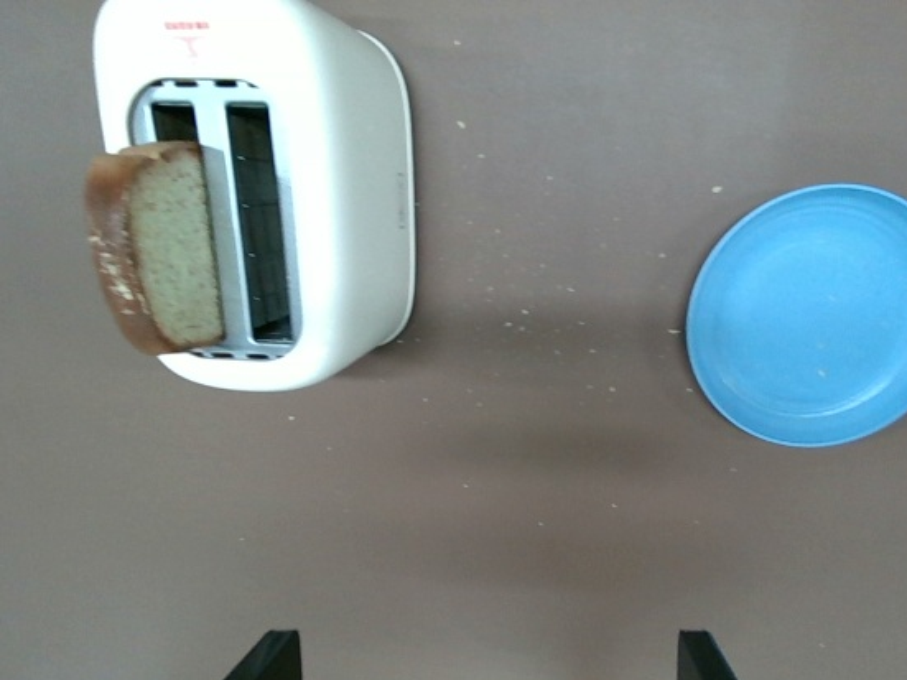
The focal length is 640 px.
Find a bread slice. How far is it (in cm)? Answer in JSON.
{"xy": [144, 190], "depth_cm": 30.0}
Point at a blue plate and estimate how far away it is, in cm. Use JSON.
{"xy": [828, 303], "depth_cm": 48.7}
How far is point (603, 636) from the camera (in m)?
0.610
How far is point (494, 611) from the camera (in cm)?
61.2
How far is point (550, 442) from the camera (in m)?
0.551
